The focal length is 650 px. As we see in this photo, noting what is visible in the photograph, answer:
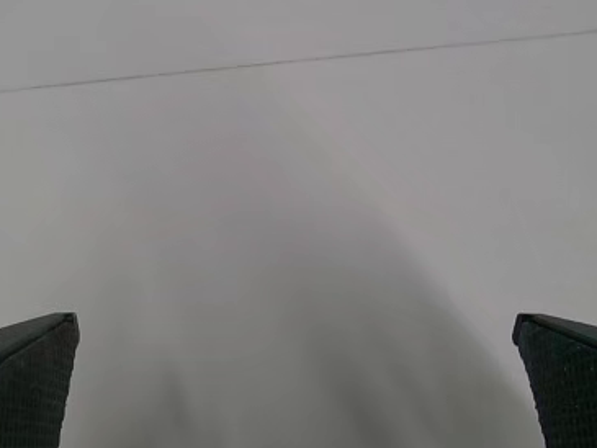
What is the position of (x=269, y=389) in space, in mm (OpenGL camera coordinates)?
(-8, -45, -171)

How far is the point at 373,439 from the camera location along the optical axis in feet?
0.528

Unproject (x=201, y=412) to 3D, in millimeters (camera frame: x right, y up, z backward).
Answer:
(-25, -50, -165)

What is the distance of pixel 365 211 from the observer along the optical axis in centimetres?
21.8

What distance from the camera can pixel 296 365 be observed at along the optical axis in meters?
0.176

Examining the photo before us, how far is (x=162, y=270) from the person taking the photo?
7.72 inches

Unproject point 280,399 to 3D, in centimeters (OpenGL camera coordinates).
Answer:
(-0.5, -4.7, -16.9)

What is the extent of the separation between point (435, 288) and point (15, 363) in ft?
0.473

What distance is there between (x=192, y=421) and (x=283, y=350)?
3.3cm

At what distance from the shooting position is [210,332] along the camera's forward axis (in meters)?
0.182

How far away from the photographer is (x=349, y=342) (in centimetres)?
18.2

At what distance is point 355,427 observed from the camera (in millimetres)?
163

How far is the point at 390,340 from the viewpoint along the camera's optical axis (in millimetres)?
183

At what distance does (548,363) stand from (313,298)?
10.3cm

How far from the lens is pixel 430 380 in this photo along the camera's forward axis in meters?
0.174
